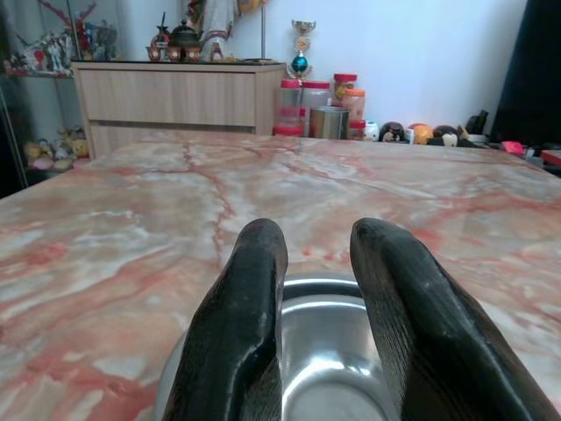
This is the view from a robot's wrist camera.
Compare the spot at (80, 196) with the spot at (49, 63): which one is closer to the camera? the spot at (80, 196)
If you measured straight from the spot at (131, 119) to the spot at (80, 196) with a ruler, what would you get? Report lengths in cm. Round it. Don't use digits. seventy-two centimetres
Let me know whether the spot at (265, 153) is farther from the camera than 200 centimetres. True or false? false
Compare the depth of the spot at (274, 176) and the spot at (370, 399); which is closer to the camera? the spot at (370, 399)
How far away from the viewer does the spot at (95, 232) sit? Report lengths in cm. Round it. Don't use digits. forty-one centimetres
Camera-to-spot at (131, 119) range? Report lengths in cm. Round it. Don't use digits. one hundred fifteen centimetres
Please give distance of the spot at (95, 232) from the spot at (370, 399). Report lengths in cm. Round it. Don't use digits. thirty-five centimetres
